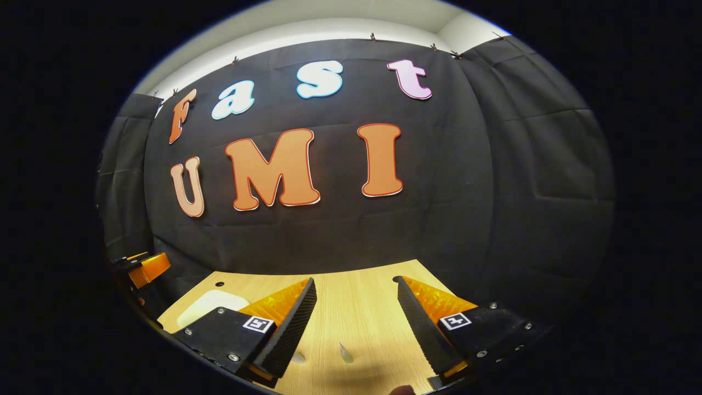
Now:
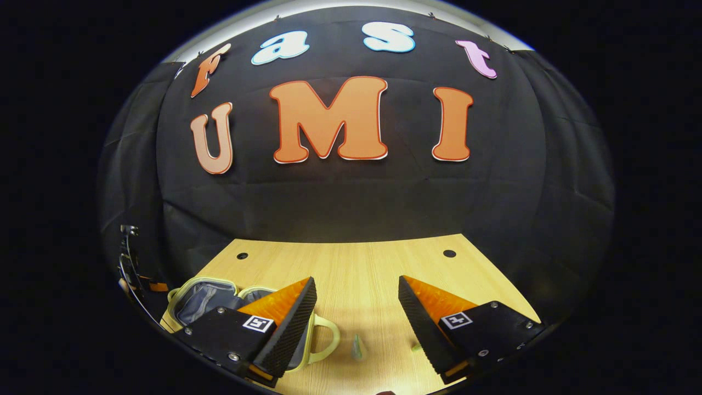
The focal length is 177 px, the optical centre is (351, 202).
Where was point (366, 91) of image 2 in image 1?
[296, 144]
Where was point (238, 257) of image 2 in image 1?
[216, 284]
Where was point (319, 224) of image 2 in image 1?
[277, 259]
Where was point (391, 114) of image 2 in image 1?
[320, 162]
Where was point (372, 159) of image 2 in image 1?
[309, 204]
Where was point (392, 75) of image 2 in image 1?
[319, 122]
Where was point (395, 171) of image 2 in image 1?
[330, 212]
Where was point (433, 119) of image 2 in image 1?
[359, 158]
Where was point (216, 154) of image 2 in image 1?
[192, 201]
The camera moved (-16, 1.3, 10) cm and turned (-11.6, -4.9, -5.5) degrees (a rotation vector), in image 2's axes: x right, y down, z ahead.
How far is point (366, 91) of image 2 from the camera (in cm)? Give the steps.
In image 1: (296, 144)
Lens distortion: too large to triangulate
Depth by eye ≈ 43.1 cm
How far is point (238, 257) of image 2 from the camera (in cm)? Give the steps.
In image 1: (216, 284)
Lens distortion: too large to triangulate
Depth by eye ≈ 61.4 cm
